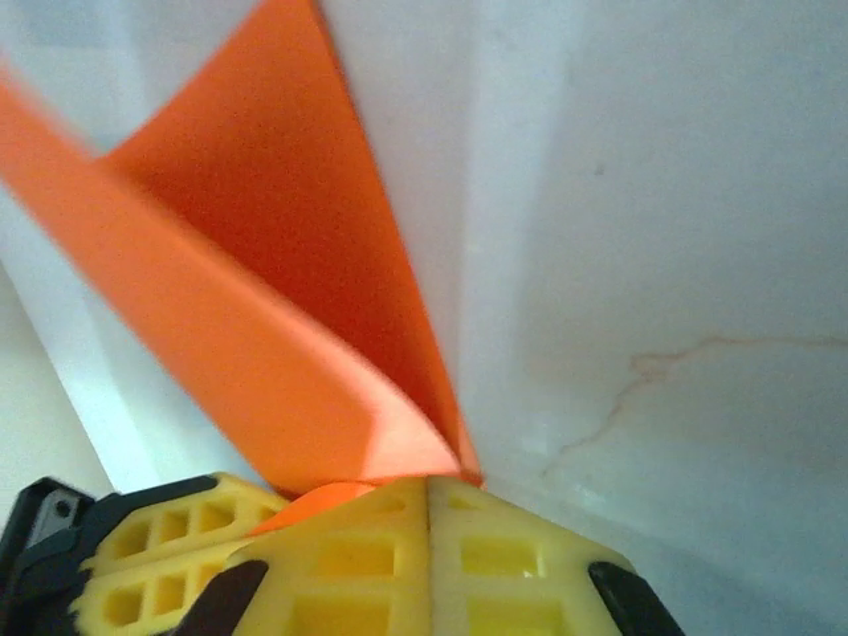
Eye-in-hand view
1. Is the partly orange sheet at [260, 343] positioned less than 4 in from the arm's fingertips? Reply YES or NO.
YES
